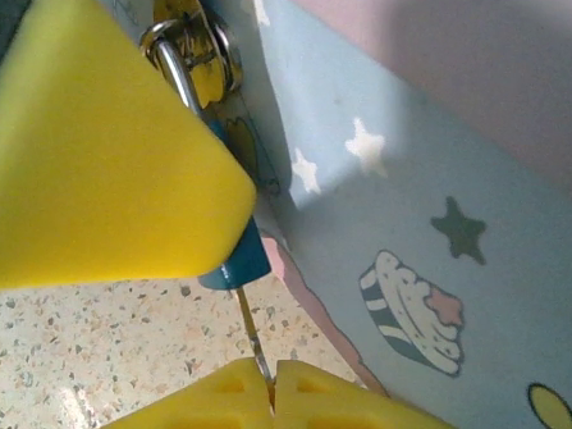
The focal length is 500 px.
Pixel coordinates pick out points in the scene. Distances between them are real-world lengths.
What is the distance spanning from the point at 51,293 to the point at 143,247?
138mm

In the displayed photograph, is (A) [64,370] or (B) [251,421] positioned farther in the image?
(A) [64,370]

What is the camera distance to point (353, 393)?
7.7 centimetres

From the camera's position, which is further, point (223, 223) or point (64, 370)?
point (64, 370)

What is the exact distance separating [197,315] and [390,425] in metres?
0.10

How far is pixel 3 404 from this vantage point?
0.543 ft

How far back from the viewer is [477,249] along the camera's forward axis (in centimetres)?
4.7

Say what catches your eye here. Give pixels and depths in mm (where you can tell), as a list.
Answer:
- tin (431, 209): 49 mm
- key (254, 337)
- padlock (242, 260): 77 mm
- silver shackle (178, 62): 73 mm

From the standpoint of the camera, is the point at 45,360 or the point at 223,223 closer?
the point at 223,223

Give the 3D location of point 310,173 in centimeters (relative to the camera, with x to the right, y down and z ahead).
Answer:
(0.3, -0.5, 6.7)

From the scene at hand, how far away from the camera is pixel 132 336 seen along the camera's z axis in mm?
163

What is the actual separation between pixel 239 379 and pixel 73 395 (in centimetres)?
10.3

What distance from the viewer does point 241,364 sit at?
0.09m

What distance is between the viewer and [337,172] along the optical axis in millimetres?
61

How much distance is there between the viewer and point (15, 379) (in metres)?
0.17

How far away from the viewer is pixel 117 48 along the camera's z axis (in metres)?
0.05

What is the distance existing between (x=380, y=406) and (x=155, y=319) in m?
0.11

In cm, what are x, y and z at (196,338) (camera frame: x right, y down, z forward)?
(-2.8, 3.9, 15.7)
